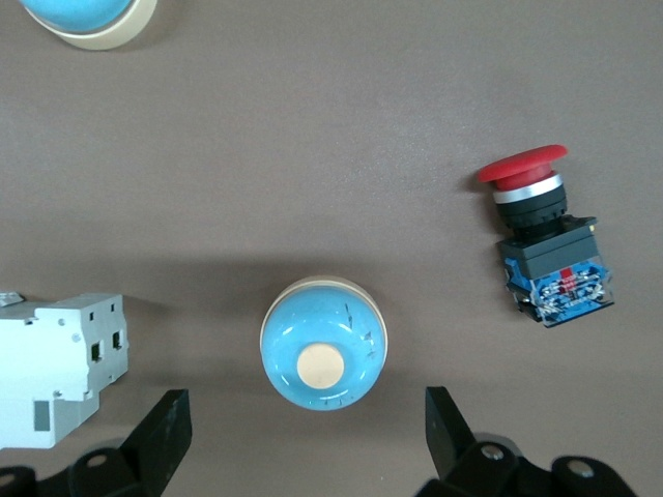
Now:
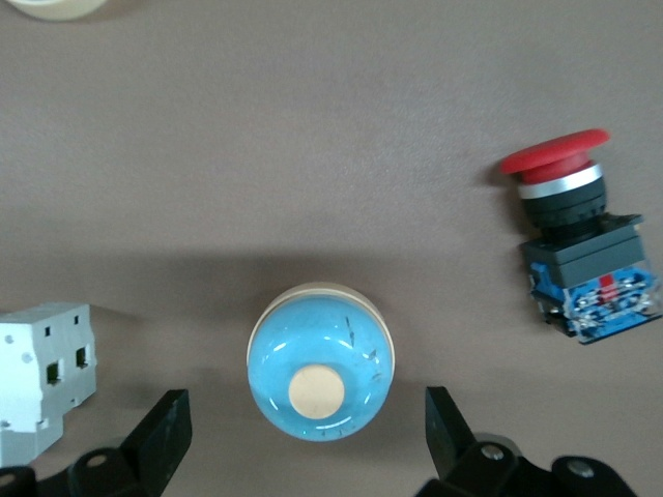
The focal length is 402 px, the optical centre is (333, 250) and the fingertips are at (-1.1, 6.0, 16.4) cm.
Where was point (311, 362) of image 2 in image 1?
[315, 341]
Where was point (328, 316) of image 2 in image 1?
[330, 303]
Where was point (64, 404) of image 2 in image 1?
[104, 379]
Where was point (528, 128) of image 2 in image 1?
[503, 142]
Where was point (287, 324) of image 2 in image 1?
[295, 310]
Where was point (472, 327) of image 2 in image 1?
[456, 315]
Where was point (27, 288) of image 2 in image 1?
[69, 280]
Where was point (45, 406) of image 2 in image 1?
[90, 379]
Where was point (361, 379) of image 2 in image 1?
[357, 356]
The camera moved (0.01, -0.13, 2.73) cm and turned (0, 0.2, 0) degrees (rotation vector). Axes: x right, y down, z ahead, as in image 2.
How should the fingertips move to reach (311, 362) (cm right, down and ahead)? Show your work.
In image 1: (315, 341)
Lens distortion: small
Corrected for the turn = (315, 341) rotated by (0, -0.2, 0) degrees = (314, 341)
Parallax in y = 341 - 362 = -21 px
Pixels from centre = 341 - 250 = 91 px
Depth = (focal length · move down - pixels from centre · move ahead) / parallax = (402 · (-0.13) - 91 · 2.73) / (-21) = (-52.26 - 248.43) / (-21) = -300.69 / (-21) = 14.3 cm
Right of the camera = (x - centre x) · depth / focal length = (311 - 333) · 14.3 / 402 = -0.8 cm
Down from the camera = (y - centre y) · depth / focal length = (362 - 250) · 14.3 / 402 = 4.0 cm
From the fingertips = (right, down, depth) - fingertips = (-0.8, 4.0, 14.3) - (-1.1, 6.0, 16.4) = (0.3, -2.0, -2.1) cm
Would the fingertips close on that exact spot? no
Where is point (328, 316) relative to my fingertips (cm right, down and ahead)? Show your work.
In image 1: (330, 303)
Lens distortion: small
Corrected for the turn = (330, 303) rotated by (0, -0.2, 0) degrees = (329, 303)
Parallax in y = 303 - 316 = -13 px
Pixels from centre = 303 - 250 = 53 px
Depth = (focal length · move down - pixels from centre · move ahead) / parallax = (402 · (-0.13) - 53 · 2.73) / (-13) = (-52.26 - 144.69) / (-13) = -196.95 / (-13) = 15.1 cm
Right of the camera = (x - centre x) · depth / focal length = (328 - 333) · 15.1 / 402 = -0.2 cm
Down from the camera = (y - centre y) · depth / focal length = (316 - 250) · 15.1 / 402 = 2.5 cm
From the fingertips = (right, down, depth) - fingertips = (-0.2, 2.5, 15.1) - (-1.1, 6.0, 16.4) = (0.9, -3.5, -1.3) cm
Would the fingertips close on that exact spot? no
